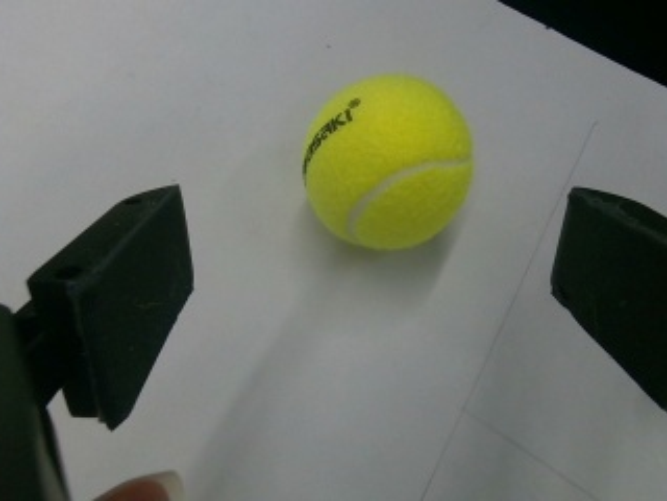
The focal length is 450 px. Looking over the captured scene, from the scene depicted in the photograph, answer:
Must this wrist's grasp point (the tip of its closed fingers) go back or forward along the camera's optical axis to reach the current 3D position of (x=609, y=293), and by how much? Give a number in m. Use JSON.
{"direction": "back", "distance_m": 0.025}

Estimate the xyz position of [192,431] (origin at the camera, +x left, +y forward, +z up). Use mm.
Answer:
(49, 158, -63)

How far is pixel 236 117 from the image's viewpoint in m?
0.223

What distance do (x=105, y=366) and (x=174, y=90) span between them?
187mm

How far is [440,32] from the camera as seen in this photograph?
10.88 inches

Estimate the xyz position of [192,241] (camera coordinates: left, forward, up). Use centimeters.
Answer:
(5.9, 19.0, 0.4)

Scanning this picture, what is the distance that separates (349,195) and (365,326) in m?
0.058

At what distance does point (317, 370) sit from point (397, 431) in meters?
0.037

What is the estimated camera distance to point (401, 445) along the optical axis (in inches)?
6.52

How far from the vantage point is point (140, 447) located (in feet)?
0.503

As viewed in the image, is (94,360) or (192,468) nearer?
(94,360)

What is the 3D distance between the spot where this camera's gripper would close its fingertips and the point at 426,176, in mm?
54

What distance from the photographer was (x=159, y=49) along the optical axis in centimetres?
23.6

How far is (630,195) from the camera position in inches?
9.31

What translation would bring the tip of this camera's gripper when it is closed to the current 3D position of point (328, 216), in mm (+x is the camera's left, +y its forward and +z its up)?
(9, 60, 8)

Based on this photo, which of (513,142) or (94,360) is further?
(513,142)

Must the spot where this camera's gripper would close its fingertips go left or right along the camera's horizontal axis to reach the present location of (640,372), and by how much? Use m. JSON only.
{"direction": "right", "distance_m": 0.046}

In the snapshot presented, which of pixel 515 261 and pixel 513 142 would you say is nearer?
pixel 515 261

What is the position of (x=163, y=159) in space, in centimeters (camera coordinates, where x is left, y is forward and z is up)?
(7.7, 20.6, 4.1)

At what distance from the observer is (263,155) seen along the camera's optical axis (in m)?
0.215

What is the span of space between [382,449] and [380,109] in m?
0.120

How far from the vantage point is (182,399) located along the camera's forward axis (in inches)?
6.37

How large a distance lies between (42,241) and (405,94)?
15.1cm

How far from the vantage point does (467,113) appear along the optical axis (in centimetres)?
24.8

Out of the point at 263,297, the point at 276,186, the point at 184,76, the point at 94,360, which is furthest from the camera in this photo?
the point at 184,76

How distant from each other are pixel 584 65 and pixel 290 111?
194 millimetres

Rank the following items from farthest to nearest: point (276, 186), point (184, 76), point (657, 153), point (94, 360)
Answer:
point (657, 153), point (184, 76), point (276, 186), point (94, 360)
